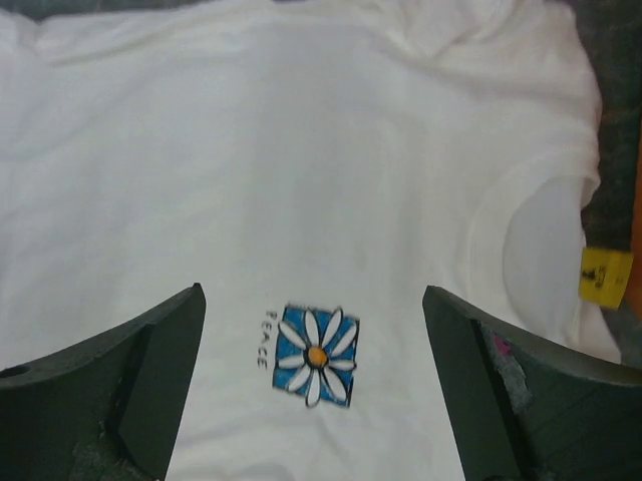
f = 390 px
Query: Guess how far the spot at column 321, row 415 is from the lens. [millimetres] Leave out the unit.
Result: 330
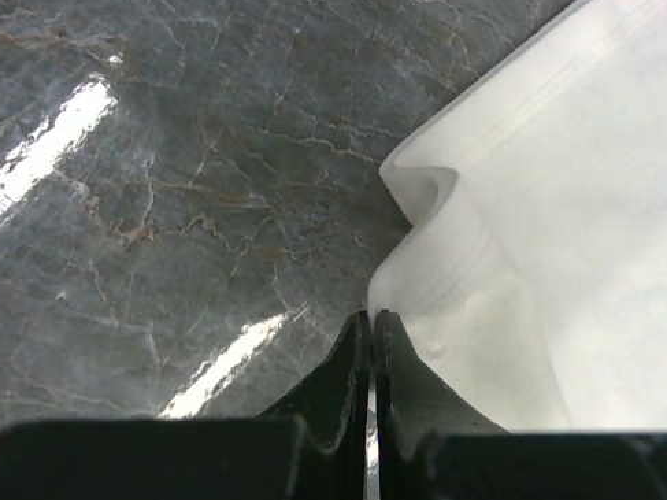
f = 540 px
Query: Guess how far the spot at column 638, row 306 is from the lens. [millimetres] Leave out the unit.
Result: 218
